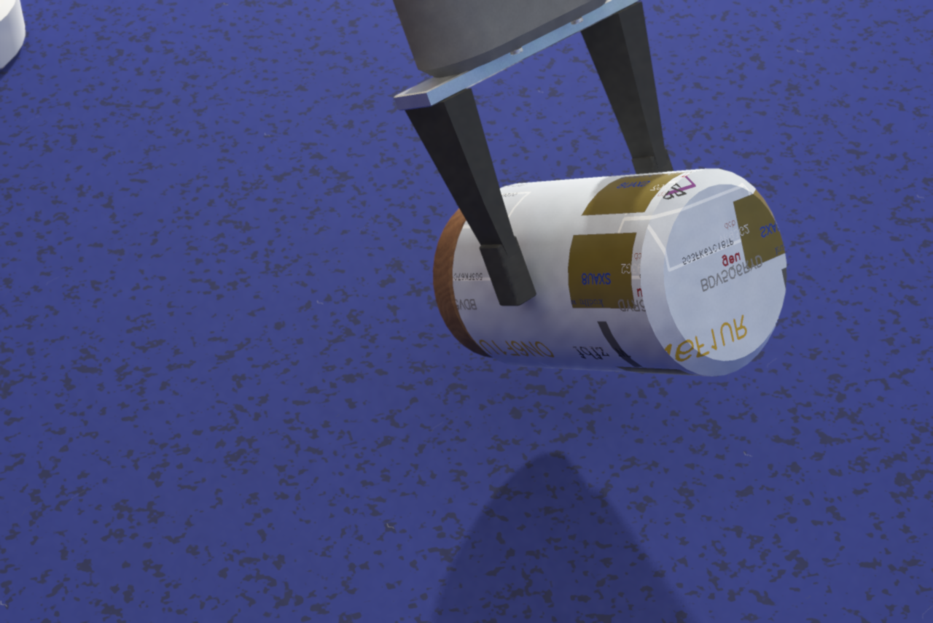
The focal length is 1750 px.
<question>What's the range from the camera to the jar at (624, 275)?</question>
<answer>About 25.4 in</answer>
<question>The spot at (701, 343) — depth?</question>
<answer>About 25.6 in</answer>
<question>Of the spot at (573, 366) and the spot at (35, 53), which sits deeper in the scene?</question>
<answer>The spot at (35, 53)</answer>
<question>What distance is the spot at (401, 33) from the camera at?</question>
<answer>About 41.5 in</answer>
